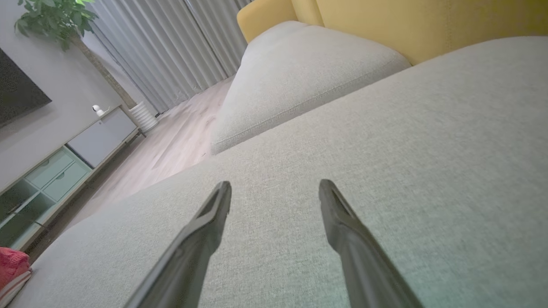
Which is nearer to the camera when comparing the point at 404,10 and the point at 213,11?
the point at 404,10

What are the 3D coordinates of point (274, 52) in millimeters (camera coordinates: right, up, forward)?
(1, 462, 1024)

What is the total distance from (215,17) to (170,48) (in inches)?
32.62

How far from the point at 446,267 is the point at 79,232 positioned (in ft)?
1.954

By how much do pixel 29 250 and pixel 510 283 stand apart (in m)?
2.578

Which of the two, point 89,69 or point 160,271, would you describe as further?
point 89,69

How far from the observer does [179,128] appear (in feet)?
7.929

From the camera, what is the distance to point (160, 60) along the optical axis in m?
3.447

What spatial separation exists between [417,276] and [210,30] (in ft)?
12.482

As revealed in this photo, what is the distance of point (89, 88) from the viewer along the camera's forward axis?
271.4cm

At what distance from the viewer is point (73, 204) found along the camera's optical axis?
200.4 centimetres

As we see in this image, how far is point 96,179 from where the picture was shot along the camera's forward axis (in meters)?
2.303

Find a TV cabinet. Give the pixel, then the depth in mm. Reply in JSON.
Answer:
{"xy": [54, 170], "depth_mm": 1729}

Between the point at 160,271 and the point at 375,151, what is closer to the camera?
the point at 160,271

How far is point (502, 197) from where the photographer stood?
0.136 meters

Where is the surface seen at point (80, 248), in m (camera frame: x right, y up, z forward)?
(-0.338, -0.164, 0.353)

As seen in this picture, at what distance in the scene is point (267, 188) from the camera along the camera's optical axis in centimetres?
24.4

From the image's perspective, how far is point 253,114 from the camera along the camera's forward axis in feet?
1.898
